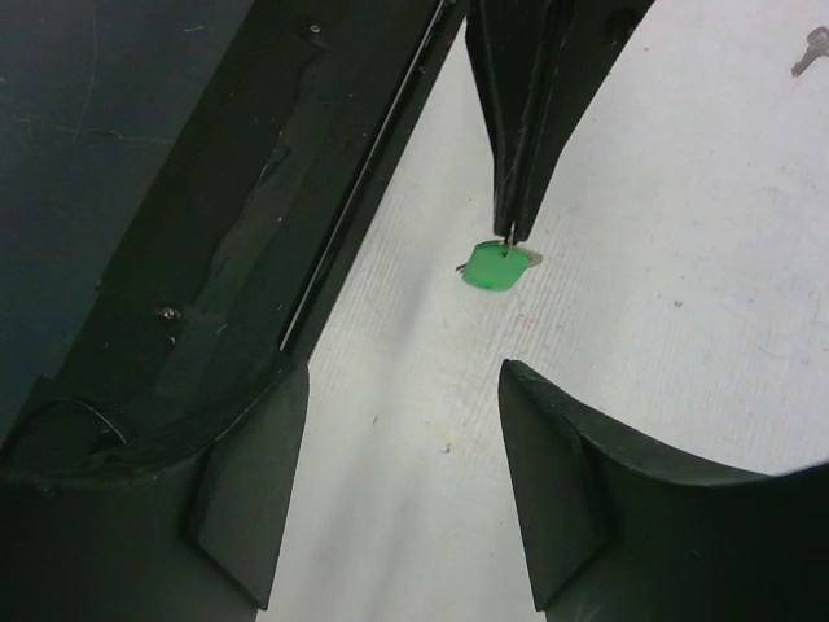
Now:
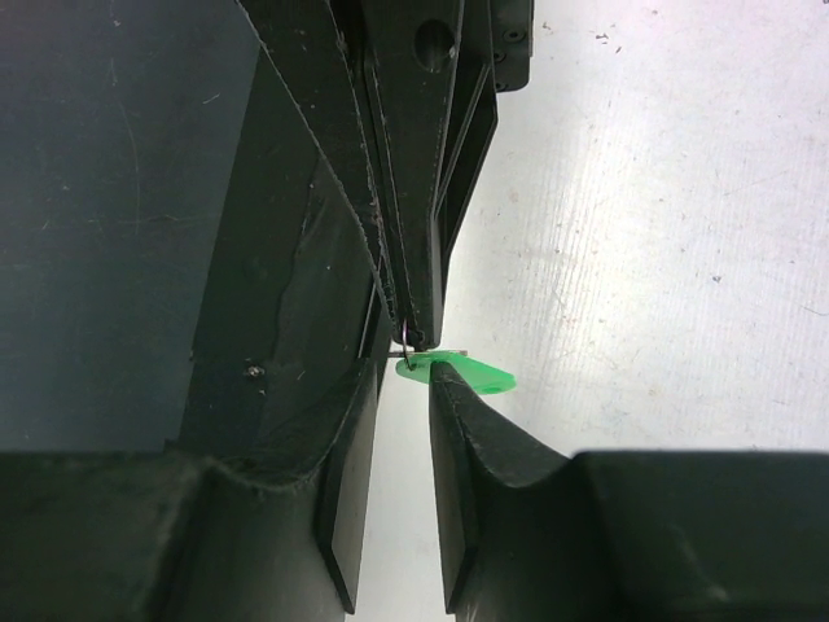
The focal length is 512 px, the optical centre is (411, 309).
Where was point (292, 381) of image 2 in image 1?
[209, 333]
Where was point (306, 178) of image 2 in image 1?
[276, 125]
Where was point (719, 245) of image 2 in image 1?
[683, 272]
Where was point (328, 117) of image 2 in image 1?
moved
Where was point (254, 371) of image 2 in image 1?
[168, 313]
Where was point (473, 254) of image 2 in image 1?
[437, 234]
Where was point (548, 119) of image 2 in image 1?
hidden
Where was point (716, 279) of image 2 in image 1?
[678, 304]
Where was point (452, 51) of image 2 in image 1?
moved
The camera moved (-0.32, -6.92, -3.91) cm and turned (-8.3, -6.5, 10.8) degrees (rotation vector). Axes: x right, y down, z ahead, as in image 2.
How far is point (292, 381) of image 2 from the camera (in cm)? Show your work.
In image 1: (209, 333)
Lens distortion: small
Corrected for the turn = (209, 333) rotated by (8.3, 6.5, -10.8) degrees = (274, 290)
Disparity in y = 290 − 381 = -91 px
Pixels from centre = 290 − 309 = -19 px
Depth = (focal length × move down − pixels from centre × move ahead) / disparity = (512 × (-6.92) − (-19) × (-3.91)) / (-91) = (-3543.04 − 74.29) / (-91) = -3617.33 / (-91) = 39.8 cm
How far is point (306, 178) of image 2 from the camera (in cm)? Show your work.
In image 1: (276, 125)
Lens distortion: small
Corrected for the turn = (276, 125) rotated by (8.3, 6.5, -10.8) degrees = (290, 68)
Disparity in y = 68 − 178 = -110 px
Pixels from centre = 68 − 309 = -241 px
Depth = (focal length × move down − pixels from centre × move ahead) / disparity = (512 × (-6.92) − (-241) × (-3.91)) / (-110) = (-3543.04 − 942.31) / (-110) = -4485.35 / (-110) = 40.8 cm
